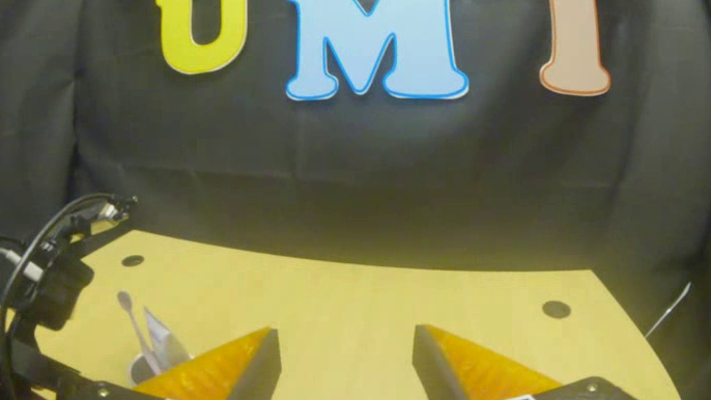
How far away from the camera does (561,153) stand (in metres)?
0.504

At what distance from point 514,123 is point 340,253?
455 millimetres

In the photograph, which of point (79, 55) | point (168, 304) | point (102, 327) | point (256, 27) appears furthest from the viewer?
point (79, 55)

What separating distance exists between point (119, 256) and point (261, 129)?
0.451m

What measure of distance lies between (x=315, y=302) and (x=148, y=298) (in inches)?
11.28

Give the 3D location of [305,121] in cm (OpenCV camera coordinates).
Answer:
(-9.9, -17.5, 63.8)

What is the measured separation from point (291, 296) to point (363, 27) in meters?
0.555

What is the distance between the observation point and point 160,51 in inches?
26.07

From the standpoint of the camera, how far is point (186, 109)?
0.695 metres

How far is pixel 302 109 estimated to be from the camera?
63.2cm

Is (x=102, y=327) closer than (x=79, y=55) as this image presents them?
Yes

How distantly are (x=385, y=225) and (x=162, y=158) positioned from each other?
0.588 meters

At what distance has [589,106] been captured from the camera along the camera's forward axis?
455 millimetres

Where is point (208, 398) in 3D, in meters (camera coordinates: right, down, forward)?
(-0.046, 0.072, 0.081)

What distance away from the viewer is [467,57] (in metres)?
0.499

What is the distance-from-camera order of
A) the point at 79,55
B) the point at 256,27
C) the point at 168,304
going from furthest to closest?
the point at 79,55, the point at 256,27, the point at 168,304

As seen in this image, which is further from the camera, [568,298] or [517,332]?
[568,298]

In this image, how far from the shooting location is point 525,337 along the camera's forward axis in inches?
15.90

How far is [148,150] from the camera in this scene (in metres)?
0.750

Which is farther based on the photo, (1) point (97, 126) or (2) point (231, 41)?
(1) point (97, 126)

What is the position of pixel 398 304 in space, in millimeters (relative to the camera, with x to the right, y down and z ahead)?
(70, 190, 511)

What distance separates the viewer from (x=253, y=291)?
526 millimetres

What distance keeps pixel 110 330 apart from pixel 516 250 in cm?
72.2
